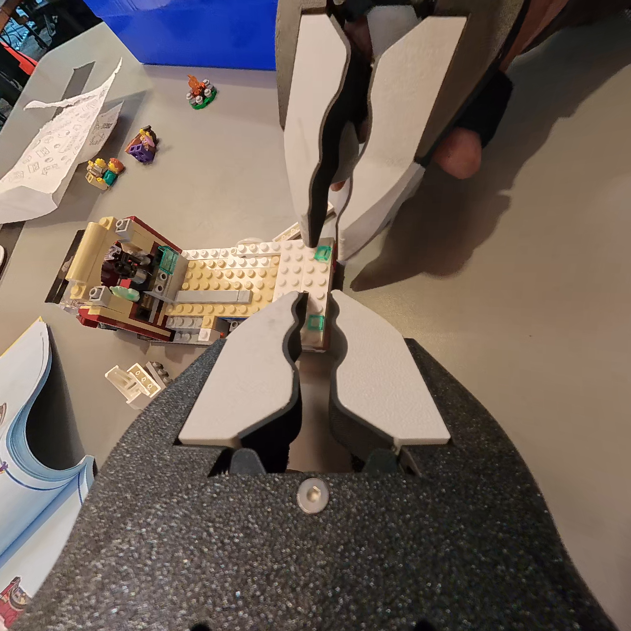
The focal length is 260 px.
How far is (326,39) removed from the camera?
0.350ft

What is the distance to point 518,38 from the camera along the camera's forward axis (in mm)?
104

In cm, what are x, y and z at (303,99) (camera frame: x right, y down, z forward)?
(-0.5, -9.6, 11.8)

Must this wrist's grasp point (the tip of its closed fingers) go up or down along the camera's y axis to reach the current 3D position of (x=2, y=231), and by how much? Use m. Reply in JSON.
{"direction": "up", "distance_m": 0.093}

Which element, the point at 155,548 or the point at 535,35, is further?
the point at 535,35

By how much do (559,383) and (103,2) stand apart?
530mm

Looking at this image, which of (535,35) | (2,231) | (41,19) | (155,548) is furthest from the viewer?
(41,19)

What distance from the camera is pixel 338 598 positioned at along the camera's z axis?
38 millimetres

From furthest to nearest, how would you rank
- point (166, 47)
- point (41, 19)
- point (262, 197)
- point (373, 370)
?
1. point (41, 19)
2. point (166, 47)
3. point (262, 197)
4. point (373, 370)

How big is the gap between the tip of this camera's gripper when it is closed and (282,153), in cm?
15.1

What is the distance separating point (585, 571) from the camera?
0.324ft

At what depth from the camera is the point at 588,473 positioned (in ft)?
0.351

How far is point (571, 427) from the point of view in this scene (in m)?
0.113

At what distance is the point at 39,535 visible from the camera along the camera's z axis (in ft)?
0.534

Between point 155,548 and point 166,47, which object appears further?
point 166,47

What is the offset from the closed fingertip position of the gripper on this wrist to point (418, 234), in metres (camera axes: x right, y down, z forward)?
(0.064, -0.040, 0.018)

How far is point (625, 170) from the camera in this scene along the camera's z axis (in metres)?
0.139

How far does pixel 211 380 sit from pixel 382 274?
0.118 metres

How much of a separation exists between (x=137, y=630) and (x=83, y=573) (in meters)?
0.016

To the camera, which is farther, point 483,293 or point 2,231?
point 2,231

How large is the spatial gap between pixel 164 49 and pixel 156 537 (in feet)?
1.517

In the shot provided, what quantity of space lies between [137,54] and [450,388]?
20.50 inches

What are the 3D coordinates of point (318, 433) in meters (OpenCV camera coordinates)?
(0.002, 0.064, 0.143)

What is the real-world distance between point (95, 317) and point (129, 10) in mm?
365

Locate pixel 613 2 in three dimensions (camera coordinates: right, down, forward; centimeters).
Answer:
(16.7, -17.6, 14.9)

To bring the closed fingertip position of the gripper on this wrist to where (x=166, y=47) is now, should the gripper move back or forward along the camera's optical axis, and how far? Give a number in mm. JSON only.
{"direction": "forward", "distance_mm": 160}

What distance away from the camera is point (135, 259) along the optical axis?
15.6cm
